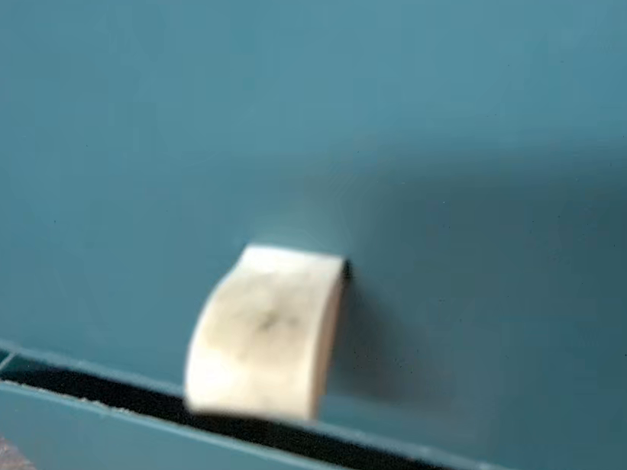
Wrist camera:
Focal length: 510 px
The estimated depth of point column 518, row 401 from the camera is 2.5 inches.
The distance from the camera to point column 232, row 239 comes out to 2.6 inches.
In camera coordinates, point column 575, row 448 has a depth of 2.6 inches.
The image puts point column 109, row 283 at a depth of 3.2 inches.
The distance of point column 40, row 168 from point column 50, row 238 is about 0.5 inches.
